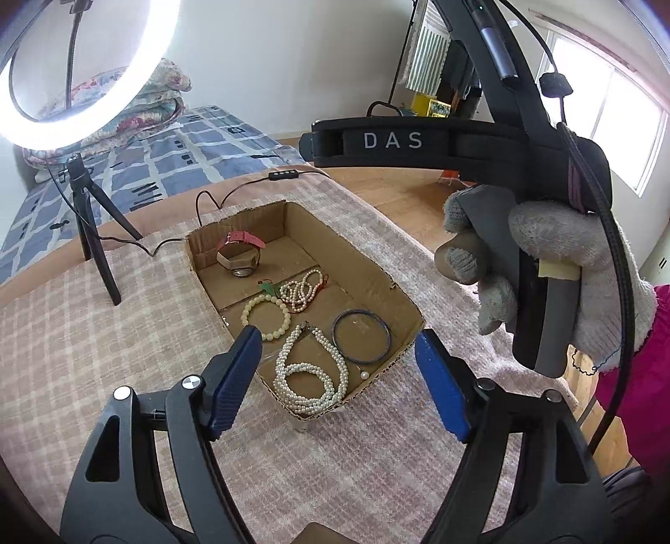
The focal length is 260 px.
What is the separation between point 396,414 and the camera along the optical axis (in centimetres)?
23.3

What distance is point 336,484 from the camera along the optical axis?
6.72 inches

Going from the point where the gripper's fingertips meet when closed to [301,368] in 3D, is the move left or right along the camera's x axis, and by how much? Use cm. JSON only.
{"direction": "left", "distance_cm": 3.4}

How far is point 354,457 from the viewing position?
7.65 inches

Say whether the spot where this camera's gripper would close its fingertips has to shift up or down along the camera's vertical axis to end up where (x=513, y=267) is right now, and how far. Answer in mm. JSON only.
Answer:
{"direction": "up", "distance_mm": 33}

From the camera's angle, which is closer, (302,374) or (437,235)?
(302,374)

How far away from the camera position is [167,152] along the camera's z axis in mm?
620

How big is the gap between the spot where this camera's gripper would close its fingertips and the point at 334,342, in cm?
14.9

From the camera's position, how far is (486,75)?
0.068 metres

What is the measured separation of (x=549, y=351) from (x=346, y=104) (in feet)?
6.898

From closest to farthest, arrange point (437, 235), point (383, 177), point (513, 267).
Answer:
point (513, 267) → point (437, 235) → point (383, 177)

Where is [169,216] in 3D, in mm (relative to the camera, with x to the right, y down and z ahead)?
(-295, -86, 385)

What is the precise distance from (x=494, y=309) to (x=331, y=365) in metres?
0.186

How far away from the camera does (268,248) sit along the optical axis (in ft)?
1.201

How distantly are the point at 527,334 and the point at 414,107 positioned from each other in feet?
7.117

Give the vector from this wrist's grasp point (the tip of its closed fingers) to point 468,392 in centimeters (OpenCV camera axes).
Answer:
(4.6, 0.9, -5.8)

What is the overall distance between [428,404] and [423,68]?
2045 mm

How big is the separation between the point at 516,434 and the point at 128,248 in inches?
24.41

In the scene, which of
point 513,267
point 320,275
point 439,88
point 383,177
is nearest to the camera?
point 513,267

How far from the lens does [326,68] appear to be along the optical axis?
1421 millimetres

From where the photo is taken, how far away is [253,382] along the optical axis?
0.230 metres

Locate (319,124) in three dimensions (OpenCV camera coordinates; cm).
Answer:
(-0.6, -5.2, 8.6)

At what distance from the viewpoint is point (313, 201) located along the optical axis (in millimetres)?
485

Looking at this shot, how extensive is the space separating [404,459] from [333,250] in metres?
0.263

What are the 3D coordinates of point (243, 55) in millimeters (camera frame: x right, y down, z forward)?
(-531, -1206, 1051)

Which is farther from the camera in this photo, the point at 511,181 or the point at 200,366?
the point at 200,366

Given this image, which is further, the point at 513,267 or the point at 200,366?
the point at 200,366
